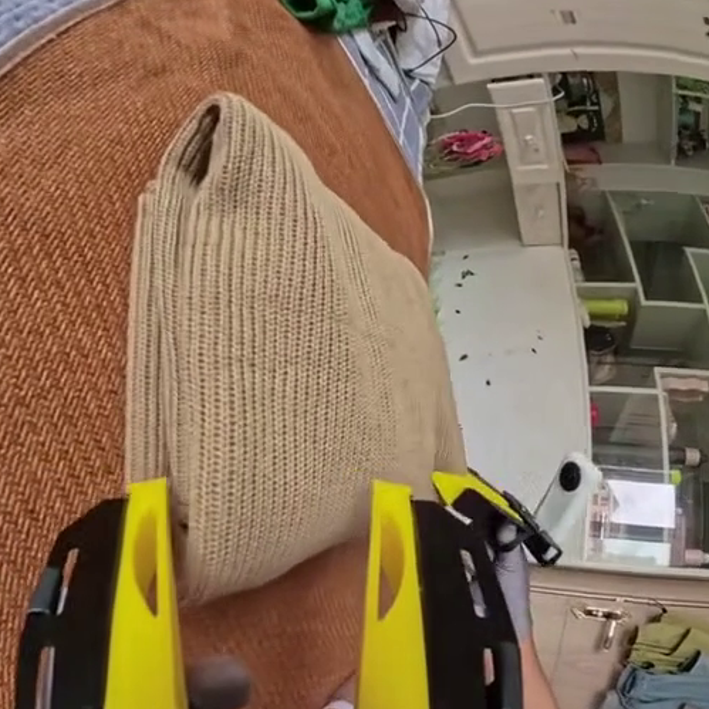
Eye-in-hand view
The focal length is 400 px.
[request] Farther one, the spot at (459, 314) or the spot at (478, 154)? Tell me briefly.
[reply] It would be the spot at (459, 314).
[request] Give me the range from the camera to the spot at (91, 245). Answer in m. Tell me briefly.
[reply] About 0.23 metres from the camera.
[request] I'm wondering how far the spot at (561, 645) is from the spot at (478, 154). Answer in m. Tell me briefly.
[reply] Somewhere around 2.51 metres.
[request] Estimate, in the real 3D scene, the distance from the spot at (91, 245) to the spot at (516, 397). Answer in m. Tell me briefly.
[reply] 2.24 metres or so.
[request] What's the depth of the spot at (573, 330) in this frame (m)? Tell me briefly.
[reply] 2.28 metres, roughly.
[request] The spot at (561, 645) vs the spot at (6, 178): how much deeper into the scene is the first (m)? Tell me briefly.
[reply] By about 1.49 metres.
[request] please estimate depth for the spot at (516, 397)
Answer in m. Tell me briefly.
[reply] 2.19 metres or so.
